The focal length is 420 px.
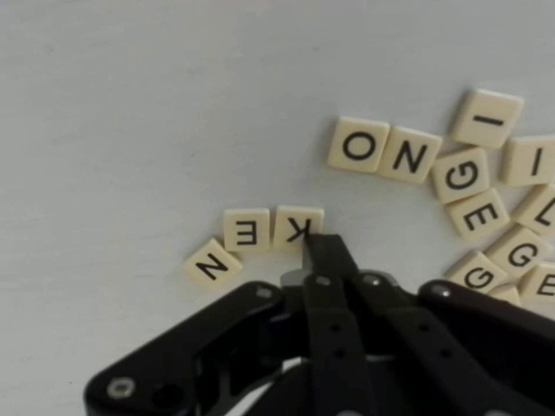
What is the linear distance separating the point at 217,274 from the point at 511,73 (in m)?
0.13

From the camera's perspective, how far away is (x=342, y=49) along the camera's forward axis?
14.4 centimetres

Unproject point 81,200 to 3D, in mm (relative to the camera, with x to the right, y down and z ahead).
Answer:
(-79, -3, 165)

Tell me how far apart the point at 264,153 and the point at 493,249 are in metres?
0.10

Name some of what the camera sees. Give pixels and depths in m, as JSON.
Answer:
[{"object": "main tile group", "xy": [460, 174], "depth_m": 0.164}]

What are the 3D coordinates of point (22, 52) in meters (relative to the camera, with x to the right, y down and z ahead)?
(-0.087, -0.053, 0.139)

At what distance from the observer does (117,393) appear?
0.268ft

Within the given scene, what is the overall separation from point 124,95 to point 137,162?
2.5cm

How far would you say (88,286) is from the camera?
0.608 ft

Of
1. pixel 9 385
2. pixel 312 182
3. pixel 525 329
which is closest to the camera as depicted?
pixel 525 329

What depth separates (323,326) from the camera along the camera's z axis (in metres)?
0.10

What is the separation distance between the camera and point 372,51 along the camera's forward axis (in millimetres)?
145

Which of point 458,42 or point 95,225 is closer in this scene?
point 458,42

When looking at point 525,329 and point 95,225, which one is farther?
point 95,225

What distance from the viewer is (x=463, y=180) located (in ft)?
0.54

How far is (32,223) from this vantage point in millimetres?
169

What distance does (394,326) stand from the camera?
0.10m

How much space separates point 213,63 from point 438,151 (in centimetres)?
8.6
